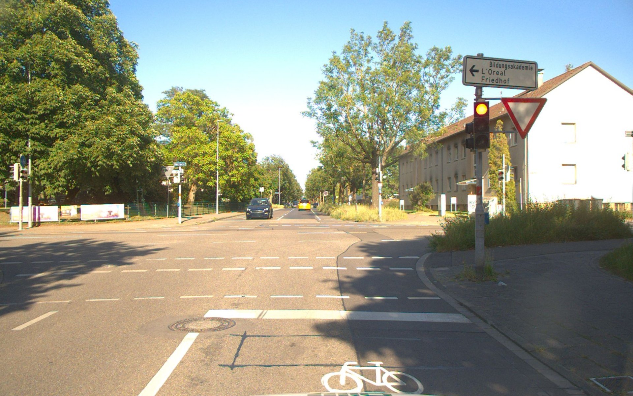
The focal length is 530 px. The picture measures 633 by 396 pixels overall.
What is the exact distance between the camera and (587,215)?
14.7 metres

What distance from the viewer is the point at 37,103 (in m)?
29.3

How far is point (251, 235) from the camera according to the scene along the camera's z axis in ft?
70.8

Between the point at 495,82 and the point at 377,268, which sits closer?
the point at 495,82

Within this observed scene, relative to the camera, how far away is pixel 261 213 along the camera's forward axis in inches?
1439

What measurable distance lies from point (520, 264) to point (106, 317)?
7.74m

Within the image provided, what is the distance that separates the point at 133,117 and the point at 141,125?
0.92 meters

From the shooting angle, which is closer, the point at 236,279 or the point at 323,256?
the point at 236,279

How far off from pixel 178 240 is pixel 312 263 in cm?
913

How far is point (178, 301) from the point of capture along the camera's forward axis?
7711 millimetres

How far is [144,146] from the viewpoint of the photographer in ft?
104

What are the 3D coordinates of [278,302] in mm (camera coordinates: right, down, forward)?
(-639, 1494, 7776)

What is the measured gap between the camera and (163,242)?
19.0 metres

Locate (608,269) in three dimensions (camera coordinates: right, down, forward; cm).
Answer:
(509, 126, 945)

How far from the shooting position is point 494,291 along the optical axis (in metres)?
8.60

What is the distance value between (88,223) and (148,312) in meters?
26.0

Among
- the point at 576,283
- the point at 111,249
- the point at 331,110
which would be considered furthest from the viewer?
the point at 331,110

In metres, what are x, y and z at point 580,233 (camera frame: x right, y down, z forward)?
(6.90, 0.97, 14.19)

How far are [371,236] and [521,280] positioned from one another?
37.0 feet

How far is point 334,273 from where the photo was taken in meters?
10.4

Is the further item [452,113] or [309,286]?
[452,113]

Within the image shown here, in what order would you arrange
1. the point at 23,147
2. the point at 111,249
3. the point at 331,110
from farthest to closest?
the point at 331,110, the point at 23,147, the point at 111,249

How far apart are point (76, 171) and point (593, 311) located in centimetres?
2808
